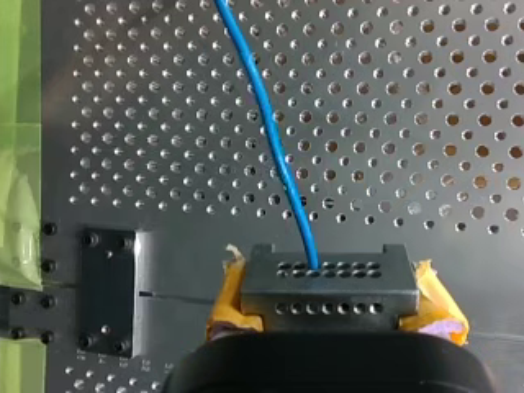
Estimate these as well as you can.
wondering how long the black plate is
0.097 meters
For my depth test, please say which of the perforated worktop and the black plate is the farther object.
the black plate
